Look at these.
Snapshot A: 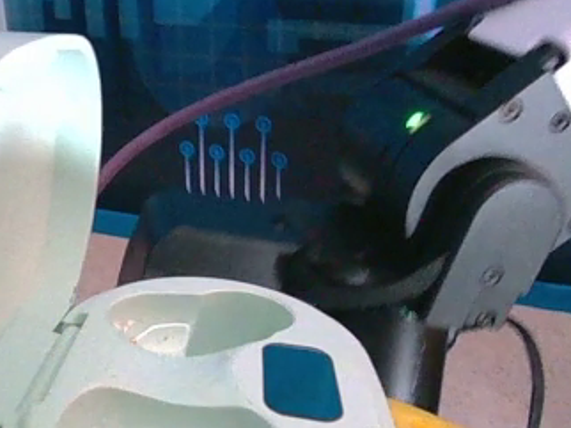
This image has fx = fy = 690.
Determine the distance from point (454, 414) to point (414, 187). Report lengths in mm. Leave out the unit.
378
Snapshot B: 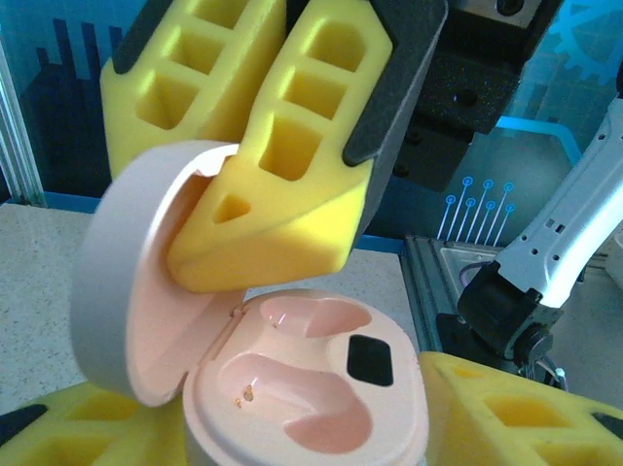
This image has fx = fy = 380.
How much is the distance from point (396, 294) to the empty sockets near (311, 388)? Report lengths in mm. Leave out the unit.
529
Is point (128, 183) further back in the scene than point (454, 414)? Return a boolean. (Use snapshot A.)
True
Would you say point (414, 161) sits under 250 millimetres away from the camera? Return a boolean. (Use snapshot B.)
True
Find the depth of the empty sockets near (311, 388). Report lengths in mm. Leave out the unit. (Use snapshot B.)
62
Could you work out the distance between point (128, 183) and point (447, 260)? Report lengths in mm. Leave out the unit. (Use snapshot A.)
665
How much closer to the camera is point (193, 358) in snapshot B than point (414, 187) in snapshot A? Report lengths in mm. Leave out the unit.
150
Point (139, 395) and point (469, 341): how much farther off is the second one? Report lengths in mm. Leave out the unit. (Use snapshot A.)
563
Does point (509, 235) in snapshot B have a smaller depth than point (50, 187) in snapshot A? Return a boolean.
False
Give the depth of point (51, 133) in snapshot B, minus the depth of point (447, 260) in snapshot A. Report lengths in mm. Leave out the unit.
452
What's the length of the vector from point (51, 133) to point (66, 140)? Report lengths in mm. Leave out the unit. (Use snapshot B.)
26
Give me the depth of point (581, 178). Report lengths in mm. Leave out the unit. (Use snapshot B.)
335
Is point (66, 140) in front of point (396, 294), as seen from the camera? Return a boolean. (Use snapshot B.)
False
